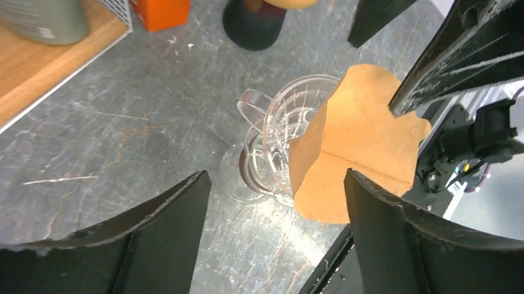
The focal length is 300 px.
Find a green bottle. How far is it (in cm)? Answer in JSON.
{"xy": [35, 1], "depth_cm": 26.7}
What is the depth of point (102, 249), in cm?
5.9
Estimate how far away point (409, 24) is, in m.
0.602
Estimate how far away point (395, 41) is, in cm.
57.7
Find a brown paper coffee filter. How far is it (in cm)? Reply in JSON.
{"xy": [356, 138], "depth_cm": 18.4}
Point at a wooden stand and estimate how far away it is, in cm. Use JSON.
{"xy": [29, 65], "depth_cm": 32.7}
